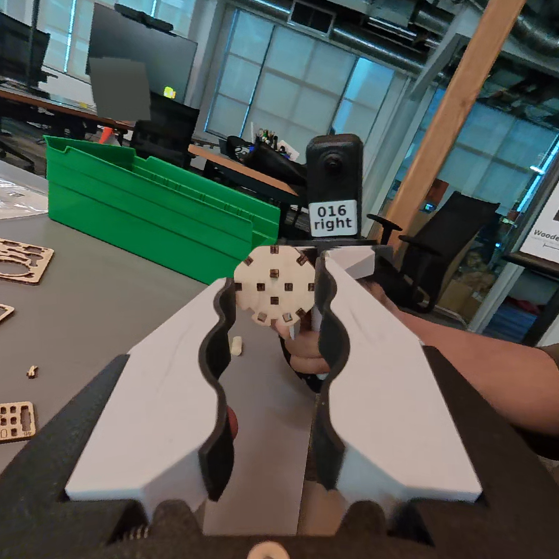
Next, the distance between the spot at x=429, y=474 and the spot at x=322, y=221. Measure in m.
0.276
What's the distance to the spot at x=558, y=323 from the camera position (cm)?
255.8
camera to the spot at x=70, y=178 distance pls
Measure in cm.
47.9
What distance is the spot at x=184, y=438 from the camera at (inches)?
2.7
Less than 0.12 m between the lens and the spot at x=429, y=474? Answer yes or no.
yes
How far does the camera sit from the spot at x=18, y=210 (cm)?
49.1
